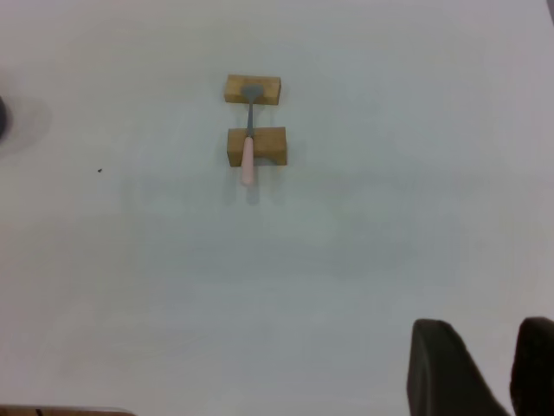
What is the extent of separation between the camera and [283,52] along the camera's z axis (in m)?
0.625

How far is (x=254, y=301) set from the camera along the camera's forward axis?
0.484 meters

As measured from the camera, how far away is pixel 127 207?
1.755 feet

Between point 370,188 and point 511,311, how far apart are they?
171mm

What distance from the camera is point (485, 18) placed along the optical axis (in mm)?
637

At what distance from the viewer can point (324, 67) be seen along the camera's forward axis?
24.08 inches

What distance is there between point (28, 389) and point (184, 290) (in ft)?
0.506

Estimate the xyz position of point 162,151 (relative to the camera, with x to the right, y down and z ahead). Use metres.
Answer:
(-0.118, -0.066, 0.566)

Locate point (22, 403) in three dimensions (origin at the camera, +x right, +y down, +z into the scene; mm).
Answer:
(-211, 162, 450)

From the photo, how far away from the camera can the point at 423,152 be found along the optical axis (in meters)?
0.552

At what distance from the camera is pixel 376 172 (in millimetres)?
543

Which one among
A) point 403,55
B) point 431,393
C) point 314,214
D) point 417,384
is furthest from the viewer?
point 403,55

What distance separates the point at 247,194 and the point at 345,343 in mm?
177

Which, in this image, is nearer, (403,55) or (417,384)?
(417,384)

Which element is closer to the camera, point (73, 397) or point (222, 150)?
point (73, 397)

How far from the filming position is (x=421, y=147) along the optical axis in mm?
555

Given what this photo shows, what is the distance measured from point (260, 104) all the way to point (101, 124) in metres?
0.177

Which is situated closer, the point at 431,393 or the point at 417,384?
the point at 431,393

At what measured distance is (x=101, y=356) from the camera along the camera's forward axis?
0.466 meters

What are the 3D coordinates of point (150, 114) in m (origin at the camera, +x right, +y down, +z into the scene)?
(-0.136, -0.109, 0.589)

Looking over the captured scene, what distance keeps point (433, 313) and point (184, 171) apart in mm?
282

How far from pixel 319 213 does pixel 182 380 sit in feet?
0.661

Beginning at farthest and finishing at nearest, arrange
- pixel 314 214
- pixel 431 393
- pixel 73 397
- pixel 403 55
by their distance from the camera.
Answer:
pixel 403 55, pixel 314 214, pixel 73 397, pixel 431 393
